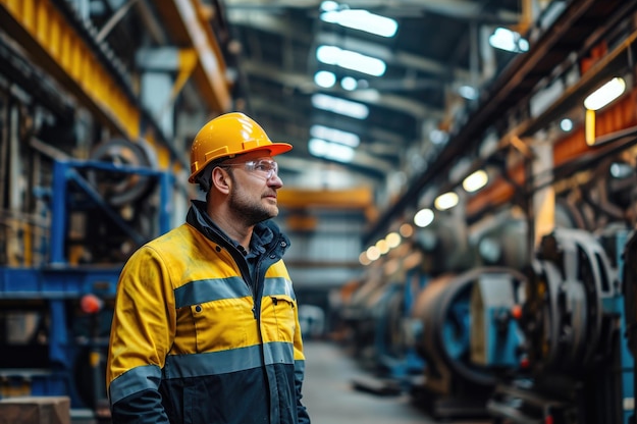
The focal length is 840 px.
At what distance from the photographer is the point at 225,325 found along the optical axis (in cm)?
246

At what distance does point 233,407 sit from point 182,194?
12.4m

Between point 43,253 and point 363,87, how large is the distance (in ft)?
33.7

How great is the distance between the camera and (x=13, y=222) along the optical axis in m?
10.9

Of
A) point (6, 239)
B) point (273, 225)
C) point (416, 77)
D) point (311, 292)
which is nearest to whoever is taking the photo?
point (273, 225)

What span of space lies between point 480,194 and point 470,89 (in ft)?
7.45

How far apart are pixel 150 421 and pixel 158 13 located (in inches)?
428

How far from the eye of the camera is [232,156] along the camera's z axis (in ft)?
8.86

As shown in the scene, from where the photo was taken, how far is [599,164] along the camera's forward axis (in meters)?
10.3

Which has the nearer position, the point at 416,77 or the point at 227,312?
the point at 227,312

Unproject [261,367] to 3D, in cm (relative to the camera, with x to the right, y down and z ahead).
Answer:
(-17, 47, 252)

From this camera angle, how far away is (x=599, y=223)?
10.6 metres

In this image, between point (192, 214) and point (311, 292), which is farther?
point (311, 292)

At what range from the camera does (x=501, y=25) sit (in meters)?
13.8

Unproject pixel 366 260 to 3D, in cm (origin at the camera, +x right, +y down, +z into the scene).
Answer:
(169, 171, 2955)

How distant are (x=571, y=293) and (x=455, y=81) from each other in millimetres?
13192

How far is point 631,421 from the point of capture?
469 centimetres

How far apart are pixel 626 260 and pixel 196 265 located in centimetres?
293

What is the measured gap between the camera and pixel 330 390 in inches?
532

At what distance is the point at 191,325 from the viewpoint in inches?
95.7

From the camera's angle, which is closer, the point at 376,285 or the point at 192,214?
the point at 192,214

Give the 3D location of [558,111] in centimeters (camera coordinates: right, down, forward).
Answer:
(237, -99, 827)

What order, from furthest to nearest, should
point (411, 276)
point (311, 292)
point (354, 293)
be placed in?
point (311, 292) > point (354, 293) > point (411, 276)
